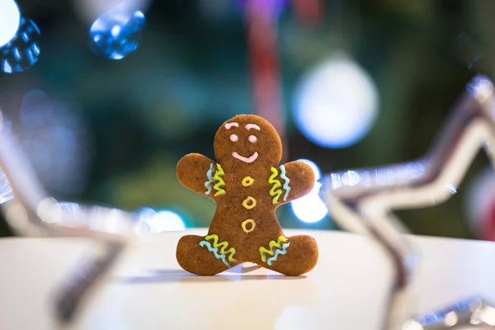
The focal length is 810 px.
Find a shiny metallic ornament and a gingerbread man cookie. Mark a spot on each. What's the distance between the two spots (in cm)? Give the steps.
Shiny metallic ornament: at (116, 33), depth ≈ 67.1 cm
Gingerbread man cookie: at (246, 202), depth ≈ 45.6 cm
Offset across the image ≈ 16.8 cm
Depth offset = 67.1 − 45.6 = 21.5 cm
Distance = √(offset across the image² + depth offset²) = √(16.8² + 21.5²) = 27.3 cm
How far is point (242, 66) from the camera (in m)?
0.678
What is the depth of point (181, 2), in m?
0.697
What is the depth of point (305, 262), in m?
0.443
